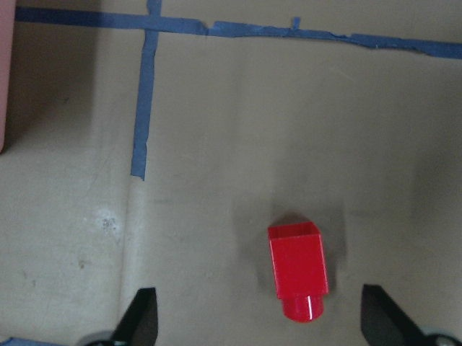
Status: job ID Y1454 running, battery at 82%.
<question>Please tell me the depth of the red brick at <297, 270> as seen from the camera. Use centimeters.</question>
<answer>19.8 cm</answer>
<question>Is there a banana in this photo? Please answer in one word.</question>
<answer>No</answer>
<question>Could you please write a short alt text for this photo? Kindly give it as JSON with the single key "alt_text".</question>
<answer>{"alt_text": "A red block with a rounded end lies on a scuffed, light-coloured surface marked with strips of blue tape."}</answer>
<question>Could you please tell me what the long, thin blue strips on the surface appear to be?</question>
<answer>They appear to be strips of blue tape stuck to the surface.</answer>
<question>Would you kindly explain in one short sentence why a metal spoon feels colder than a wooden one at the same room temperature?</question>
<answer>Metal conducts heat away from your hand faster than wood does.</answer>
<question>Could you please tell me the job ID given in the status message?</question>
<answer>The job ID is Y1454.</answer>
